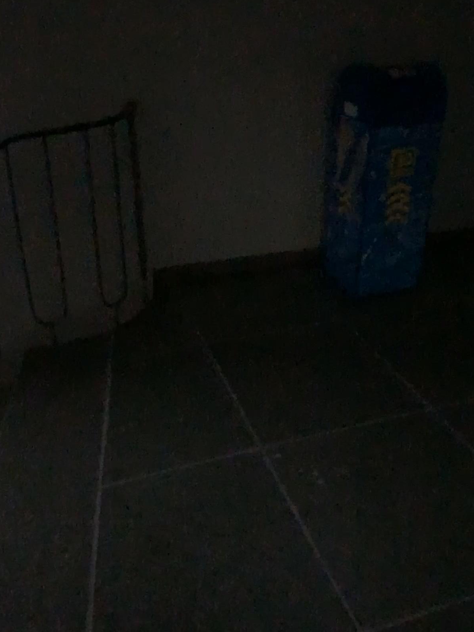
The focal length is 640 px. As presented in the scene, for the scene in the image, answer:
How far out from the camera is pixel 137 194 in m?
3.07

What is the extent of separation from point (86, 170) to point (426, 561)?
197 cm

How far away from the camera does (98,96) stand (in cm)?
288

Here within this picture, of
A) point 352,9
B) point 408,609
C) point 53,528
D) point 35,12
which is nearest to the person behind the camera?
point 408,609

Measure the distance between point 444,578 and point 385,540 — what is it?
0.62 feet

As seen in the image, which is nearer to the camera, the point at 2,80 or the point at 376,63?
the point at 2,80

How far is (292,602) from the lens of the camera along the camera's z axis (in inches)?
65.7

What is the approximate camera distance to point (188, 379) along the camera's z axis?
2572 millimetres

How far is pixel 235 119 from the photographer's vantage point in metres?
3.14

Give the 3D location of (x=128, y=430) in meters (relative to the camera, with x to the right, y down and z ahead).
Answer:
(-0.39, 0.40, 2.30)

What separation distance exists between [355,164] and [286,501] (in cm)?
157

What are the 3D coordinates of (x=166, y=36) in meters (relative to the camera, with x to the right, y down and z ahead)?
(-0.32, -1.27, 2.86)

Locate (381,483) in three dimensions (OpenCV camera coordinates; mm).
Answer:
(460, 531, 2042)

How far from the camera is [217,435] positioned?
2269 mm

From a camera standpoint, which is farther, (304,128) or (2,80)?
(304,128)

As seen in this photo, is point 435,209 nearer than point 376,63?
No

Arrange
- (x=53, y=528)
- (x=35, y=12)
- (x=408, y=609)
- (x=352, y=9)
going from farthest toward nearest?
(x=352, y=9)
(x=35, y=12)
(x=53, y=528)
(x=408, y=609)

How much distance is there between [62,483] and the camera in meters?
2.07

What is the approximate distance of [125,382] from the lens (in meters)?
2.57

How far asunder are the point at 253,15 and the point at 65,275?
153 cm

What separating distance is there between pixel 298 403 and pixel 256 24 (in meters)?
1.79

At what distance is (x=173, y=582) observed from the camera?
1.74 meters

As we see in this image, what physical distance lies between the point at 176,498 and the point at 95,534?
0.26 metres
